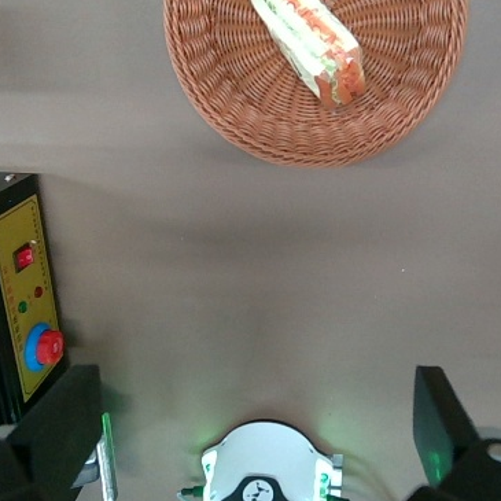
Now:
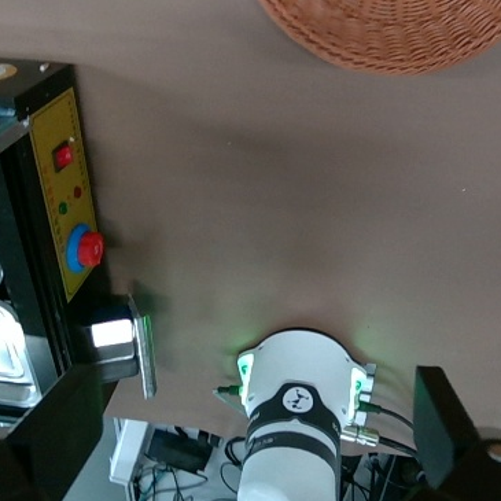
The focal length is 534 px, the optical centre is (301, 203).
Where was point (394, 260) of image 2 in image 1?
[347, 342]
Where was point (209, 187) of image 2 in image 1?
[165, 281]
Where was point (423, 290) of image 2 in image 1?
[378, 371]
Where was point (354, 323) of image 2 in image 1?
[316, 411]
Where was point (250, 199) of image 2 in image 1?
[204, 291]
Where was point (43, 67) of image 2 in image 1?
[8, 178]
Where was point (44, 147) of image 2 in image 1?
[5, 249]
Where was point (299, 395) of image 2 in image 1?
[260, 489]
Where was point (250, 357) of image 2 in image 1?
[213, 454]
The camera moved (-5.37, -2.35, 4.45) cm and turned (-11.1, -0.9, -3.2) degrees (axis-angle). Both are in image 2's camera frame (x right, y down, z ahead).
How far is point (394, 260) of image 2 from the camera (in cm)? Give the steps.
Match in image 1: (347, 342)
Lens distortion: small
With the camera's turn undone = (347, 342) rotated by (11.1, 0.9, 3.2) degrees = (349, 238)
Parallax in x = 349 - 394 = -45 px
Pixels from centre = 349 - 301 = 48 px
Depth = (focal length · move right - pixels from centre · move ahead) / parallax = (534 · (-5.37) - 48 · 4.45) / (-45) = (-2867.58 - 213.6) / (-45) = -3081.18 / (-45) = 68.5 cm
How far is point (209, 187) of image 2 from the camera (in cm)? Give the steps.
Match in image 1: (165, 281)
Lens distortion: small
With the camera's turn undone = (165, 281) rotated by (11.1, 0.9, 3.2) degrees = (174, 170)
Parallax in x = 174 - 209 = -35 px
Pixels from centre = 174 - 301 = -127 px
Depth = (focal length · move right - pixels from centre · move ahead) / parallax = (534 · (-5.37) - (-127) · 4.45) / (-35) = (-2867.58 - (-565.15)) / (-35) = -2302.43 / (-35) = 65.8 cm
